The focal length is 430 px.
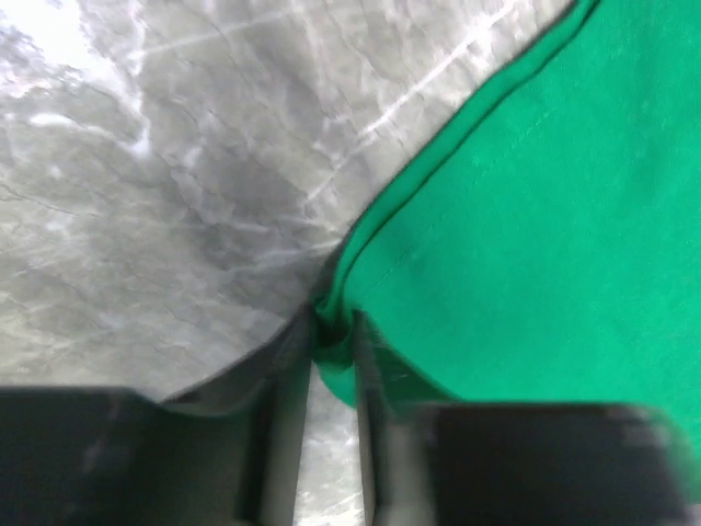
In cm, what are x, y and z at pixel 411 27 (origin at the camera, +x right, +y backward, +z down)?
(1.6, -10.9, -6.1)

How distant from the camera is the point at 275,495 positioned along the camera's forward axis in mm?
80

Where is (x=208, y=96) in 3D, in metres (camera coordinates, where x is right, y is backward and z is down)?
(-0.034, -0.103, -0.041)

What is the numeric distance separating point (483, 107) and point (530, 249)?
0.208ft

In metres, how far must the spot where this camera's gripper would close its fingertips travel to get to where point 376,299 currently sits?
0.018

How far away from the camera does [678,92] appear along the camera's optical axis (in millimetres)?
143

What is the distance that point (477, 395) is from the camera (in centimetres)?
21.4

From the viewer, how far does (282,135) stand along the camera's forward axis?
0.373 feet

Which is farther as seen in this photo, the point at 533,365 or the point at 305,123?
the point at 533,365

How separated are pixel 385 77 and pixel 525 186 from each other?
0.064m

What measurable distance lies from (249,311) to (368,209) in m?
0.052

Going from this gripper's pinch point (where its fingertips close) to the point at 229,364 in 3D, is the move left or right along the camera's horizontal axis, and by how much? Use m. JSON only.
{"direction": "left", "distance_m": 0.037}

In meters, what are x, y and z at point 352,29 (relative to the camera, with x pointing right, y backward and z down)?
(0.001, -0.105, -0.058)

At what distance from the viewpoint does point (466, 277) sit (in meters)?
0.163

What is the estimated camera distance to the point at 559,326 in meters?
0.201

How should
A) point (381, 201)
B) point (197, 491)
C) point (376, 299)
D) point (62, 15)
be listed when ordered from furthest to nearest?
point (376, 299)
point (381, 201)
point (62, 15)
point (197, 491)

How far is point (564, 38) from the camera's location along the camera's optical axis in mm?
121

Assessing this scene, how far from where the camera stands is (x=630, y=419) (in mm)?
32

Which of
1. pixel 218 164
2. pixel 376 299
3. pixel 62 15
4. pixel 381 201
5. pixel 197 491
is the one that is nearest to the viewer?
pixel 197 491

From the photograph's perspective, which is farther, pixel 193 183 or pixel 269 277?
pixel 269 277

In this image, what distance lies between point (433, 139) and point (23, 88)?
102 mm

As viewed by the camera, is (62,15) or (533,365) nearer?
(62,15)

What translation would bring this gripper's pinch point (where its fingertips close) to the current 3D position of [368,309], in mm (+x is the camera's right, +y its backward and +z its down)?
(13, -7, -2)

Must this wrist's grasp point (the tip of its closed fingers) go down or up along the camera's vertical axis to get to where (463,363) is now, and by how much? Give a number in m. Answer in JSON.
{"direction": "down", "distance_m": 0.027}

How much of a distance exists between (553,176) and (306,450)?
156 millimetres

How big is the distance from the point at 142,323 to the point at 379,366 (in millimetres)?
81

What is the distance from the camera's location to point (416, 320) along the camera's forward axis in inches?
6.63
